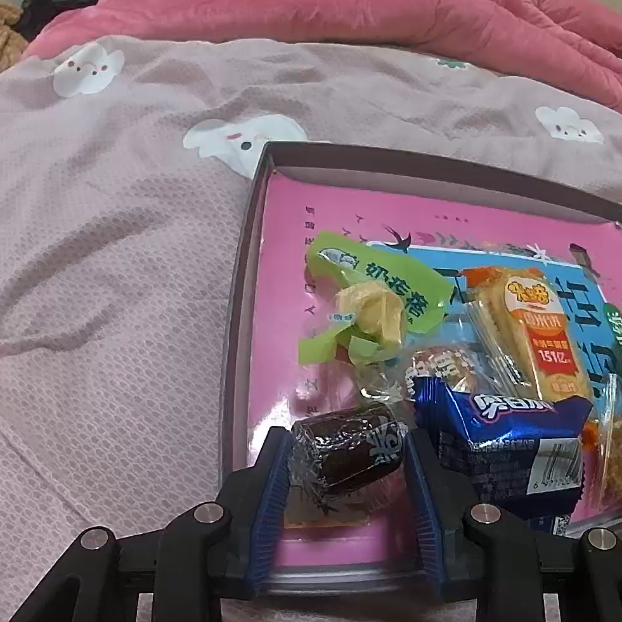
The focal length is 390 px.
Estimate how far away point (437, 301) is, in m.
0.181
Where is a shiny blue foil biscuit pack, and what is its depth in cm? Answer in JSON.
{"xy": [516, 448], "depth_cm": 11.4}
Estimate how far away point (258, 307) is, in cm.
17.6
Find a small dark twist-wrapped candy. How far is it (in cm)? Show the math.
Location: (343, 451)
Opposite edges: (337, 410), (356, 489)
Size in pixels = √((356 − 337)² + (489 − 410)²) = 81 px
True size ≈ 2.4 cm
Distance = focal length × true size ÷ size in pixels = 390 × 2.4 ÷ 81 = 11.6 cm
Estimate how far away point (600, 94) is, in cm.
53.2
